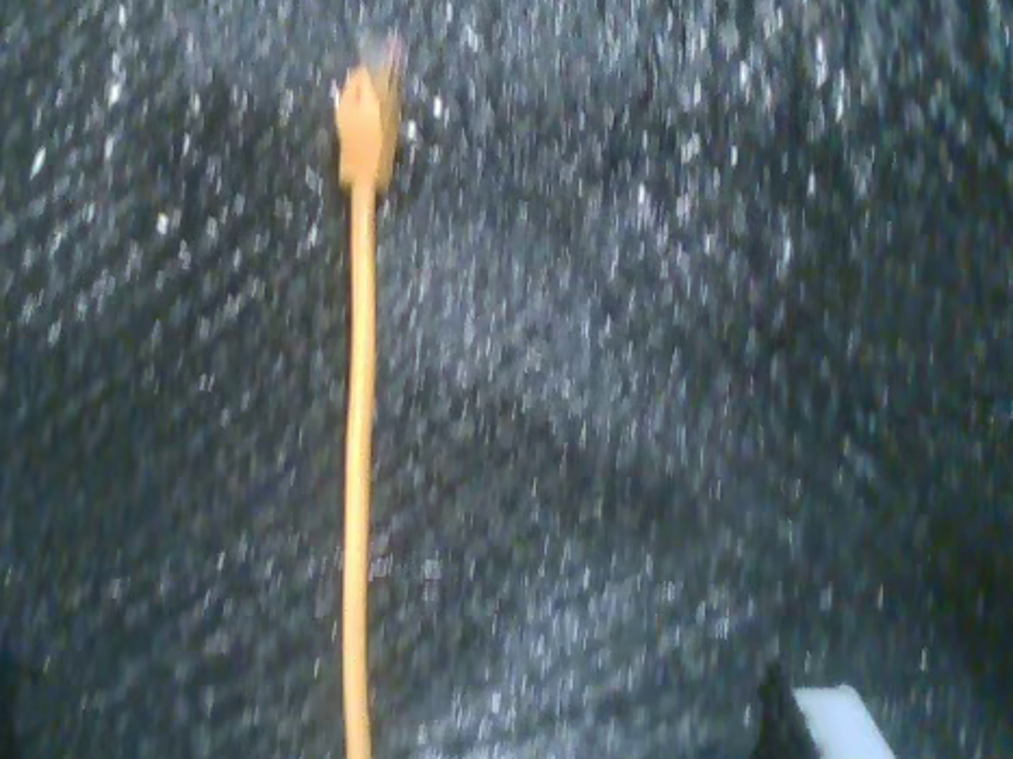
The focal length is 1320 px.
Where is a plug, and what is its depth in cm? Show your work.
Pixel: (367, 124)
Edge pixels: (361, 188), (372, 48)
Span in pixels = sqrt((372 - 361)^2 + (188 - 48)^2) = 140 px
Real span: about 3.6 cm
Distance from the camera = focal length * real span / span in pixels = 1320 * 3.6 / 140 = 33.9 cm
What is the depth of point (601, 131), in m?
0.34
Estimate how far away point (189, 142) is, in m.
0.34
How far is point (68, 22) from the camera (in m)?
0.34
